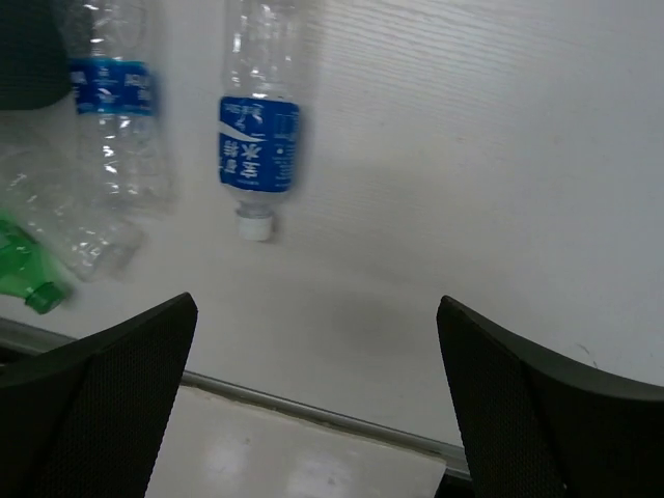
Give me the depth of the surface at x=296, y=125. It's roughly 31.7 cm from the lens.
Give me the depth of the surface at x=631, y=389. It's roughly 6.6 cm from the lens.
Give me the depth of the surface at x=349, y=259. It's roughly 38.3 cm from the lens.
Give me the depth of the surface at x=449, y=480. It's roughly 44.1 cm from the lens.
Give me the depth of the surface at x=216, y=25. It's roughly 34.0 cm from the lens.
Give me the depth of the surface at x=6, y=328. It's roughly 47.3 cm from the lens.
